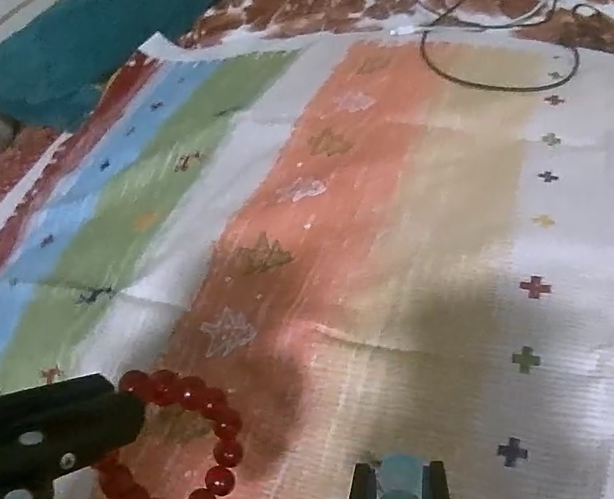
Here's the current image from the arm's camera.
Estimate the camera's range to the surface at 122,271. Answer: Around 15.8 in
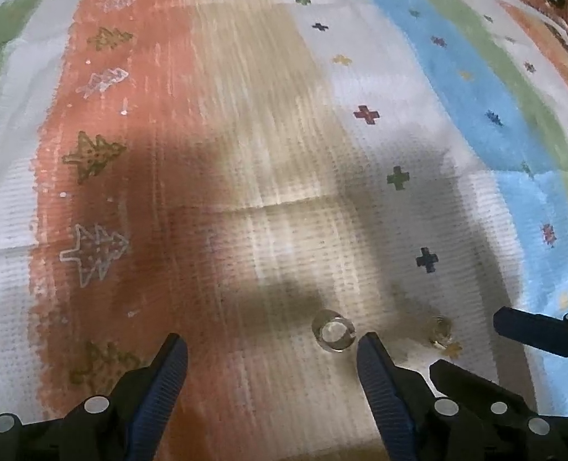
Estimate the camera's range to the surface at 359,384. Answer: Around 6.4 in
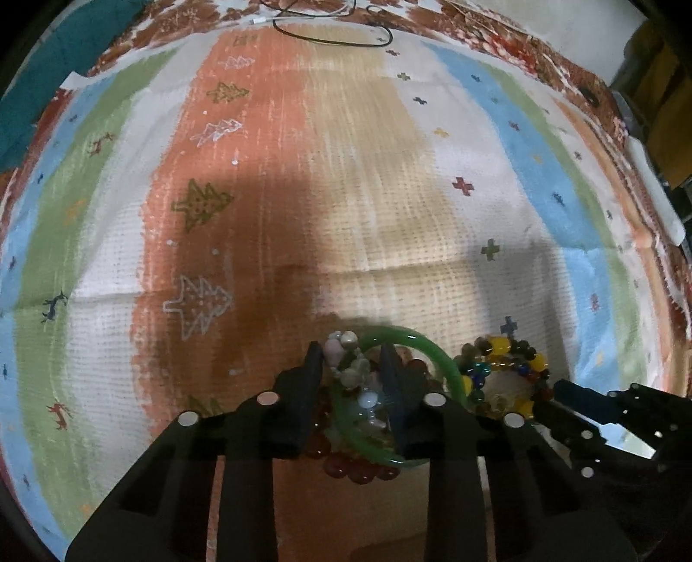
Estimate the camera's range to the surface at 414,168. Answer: Around 7.2 in
